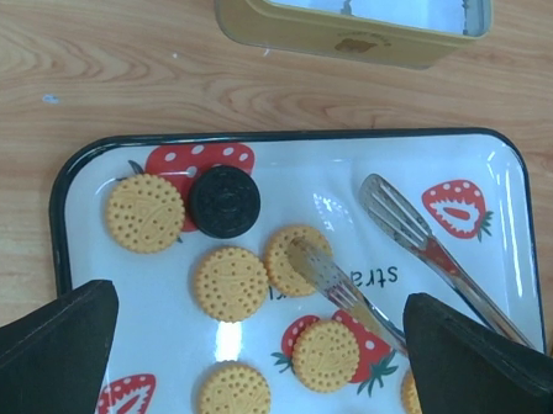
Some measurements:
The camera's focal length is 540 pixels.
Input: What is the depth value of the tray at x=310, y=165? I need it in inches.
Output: ~14.5 inches
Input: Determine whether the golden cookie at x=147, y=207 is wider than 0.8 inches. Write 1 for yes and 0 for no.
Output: 1
